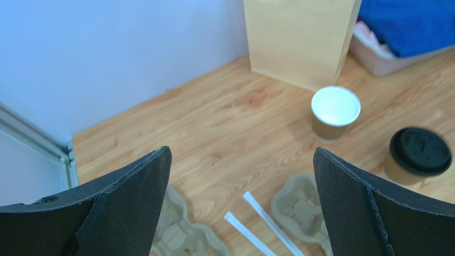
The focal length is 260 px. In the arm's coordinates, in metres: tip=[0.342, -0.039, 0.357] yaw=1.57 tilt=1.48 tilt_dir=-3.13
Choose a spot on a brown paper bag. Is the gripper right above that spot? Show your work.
Brown paper bag: pixel (301, 11)
Going straight down, the gripper lands at: (271, 250)
Offset right in the image: about 0.087 m
Offset up in the image: about 0.369 m
Image right, in the arm's axes = (cos(yaw), sin(yaw)) = (cos(1.57), sin(1.57)) = (0.001, 1.000)
Image up, in the arm's axes = (-sin(yaw), cos(yaw)) = (-1.000, 0.001)
Move = offset right * image right + offset up * image up = 0.087 * (0.001, 1.000) + 0.369 * (-1.000, 0.001) = (-0.369, 0.087) m
Goal = tip + move = (0.342, -0.039) + (-0.369, 0.087) = (-0.027, 0.048) m
Distance to move = sqrt((-0.369)^2 + 0.087^2) = 0.379 m
Lined up (within 0.02 m)? 0.379 >= 0.02, so no
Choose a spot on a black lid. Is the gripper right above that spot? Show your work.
Black lid: pixel (419, 149)
Going straight down, the gripper lands at: (271, 250)
Offset right in the image: about 0.247 m
Offset up in the image: about 0.126 m
Image right, in the arm's axes = (cos(yaw), sin(yaw)) = (cos(1.57), sin(1.57)) = (0.001, 1.000)
Image up, in the arm's axes = (-sin(yaw), cos(yaw)) = (-1.000, 0.001)
Move = offset right * image right + offset up * image up = 0.247 * (0.001, 1.000) + 0.126 * (-1.000, 0.001) = (-0.126, 0.247) m
Goal = tip + move = (0.342, -0.039) + (-0.126, 0.247) = (0.216, 0.208) m
Distance to move = sqrt((-0.126)^2 + 0.247^2) = 0.277 m
Lined up (within 0.02 m)? 0.277 >= 0.02, so no
